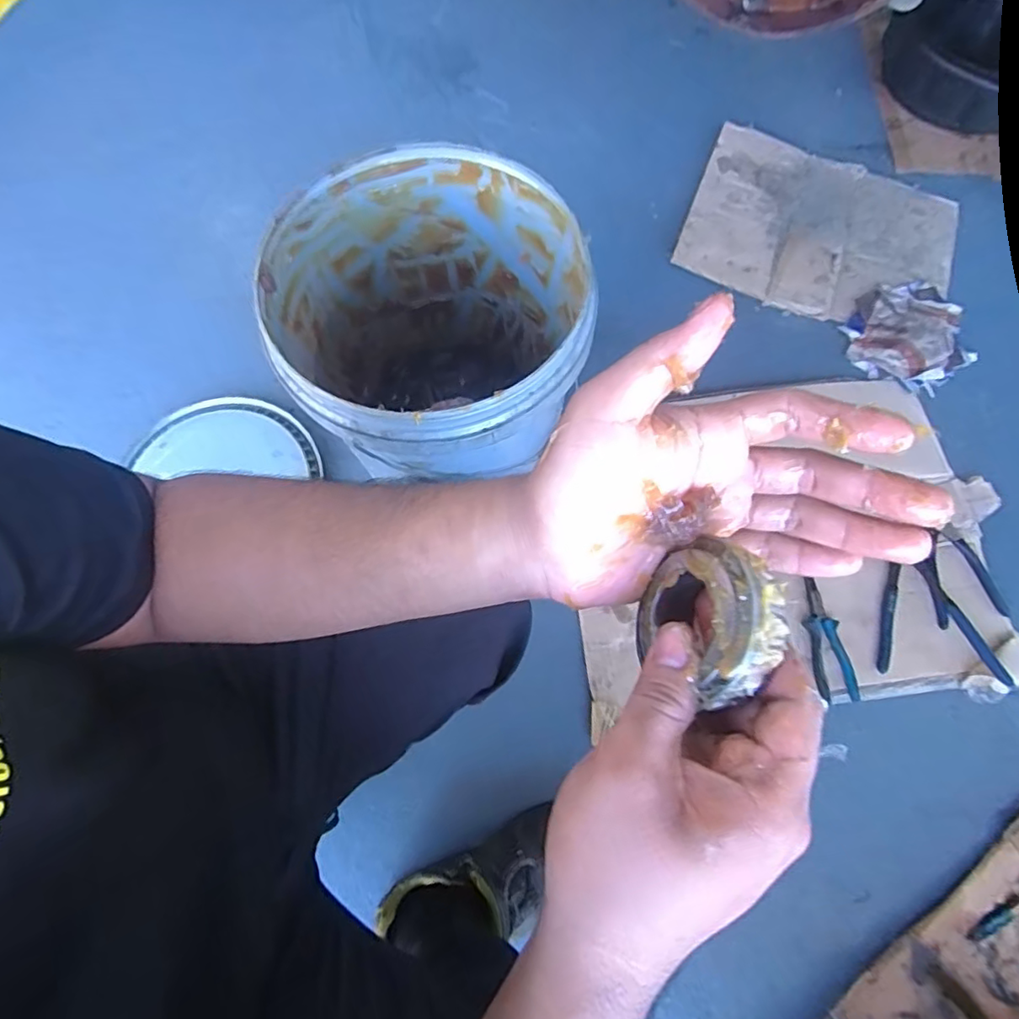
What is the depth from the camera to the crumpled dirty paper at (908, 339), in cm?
93.0
